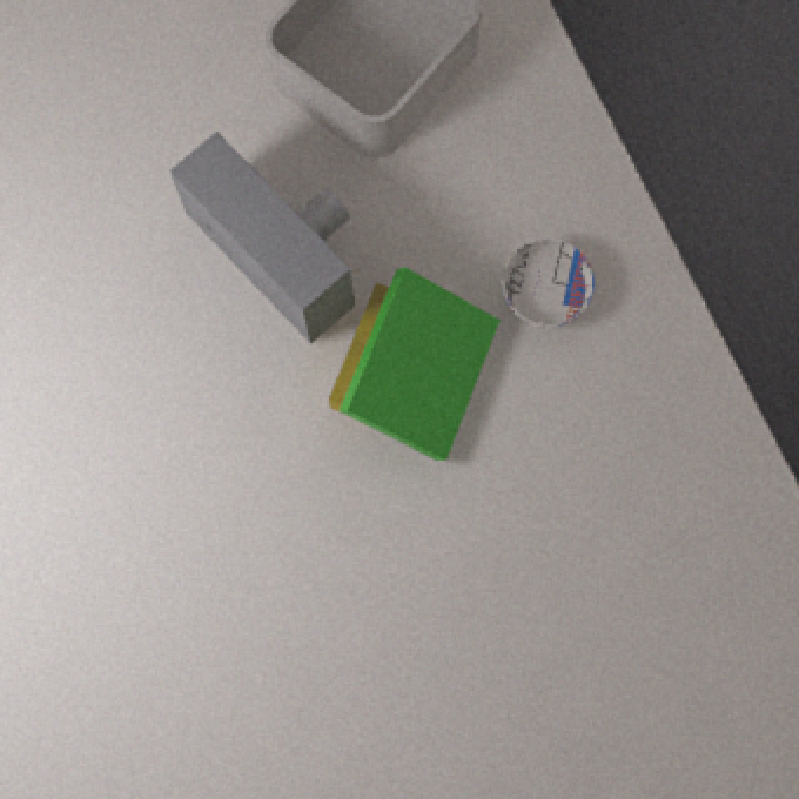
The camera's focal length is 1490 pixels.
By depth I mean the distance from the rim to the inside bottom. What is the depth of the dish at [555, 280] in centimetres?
1.4
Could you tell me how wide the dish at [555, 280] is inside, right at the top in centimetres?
7.3
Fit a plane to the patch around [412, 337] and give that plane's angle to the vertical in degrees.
61
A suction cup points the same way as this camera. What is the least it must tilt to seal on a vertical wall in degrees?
75
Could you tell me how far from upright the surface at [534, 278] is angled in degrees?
90
